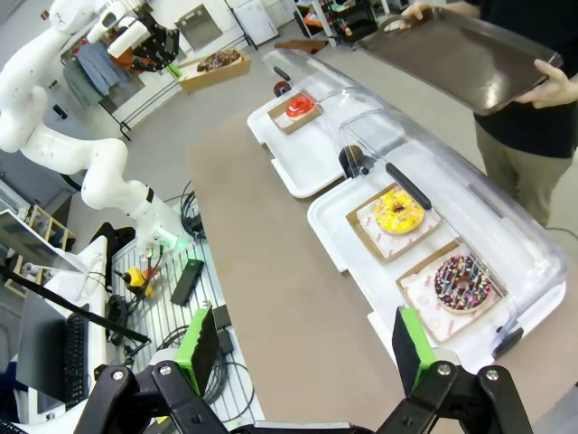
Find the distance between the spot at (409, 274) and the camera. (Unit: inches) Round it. 20 in
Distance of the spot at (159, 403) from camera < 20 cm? yes
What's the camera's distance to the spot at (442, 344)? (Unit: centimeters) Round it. 44 cm
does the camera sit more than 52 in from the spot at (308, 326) no
